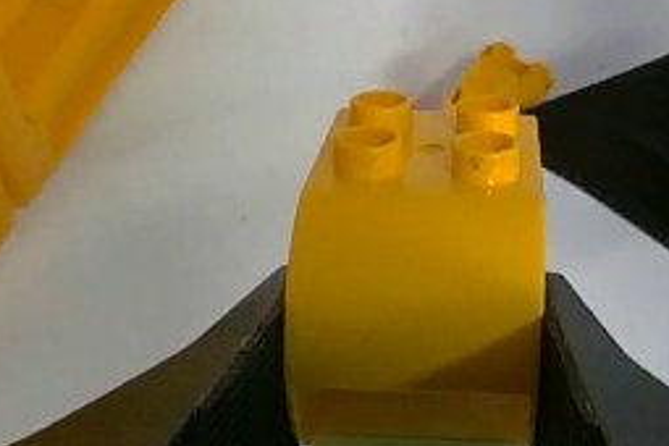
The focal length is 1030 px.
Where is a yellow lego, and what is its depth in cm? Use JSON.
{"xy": [418, 234], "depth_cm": 12.8}
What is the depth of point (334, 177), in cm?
13.6
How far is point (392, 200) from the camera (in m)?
0.132
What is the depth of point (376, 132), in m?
0.141
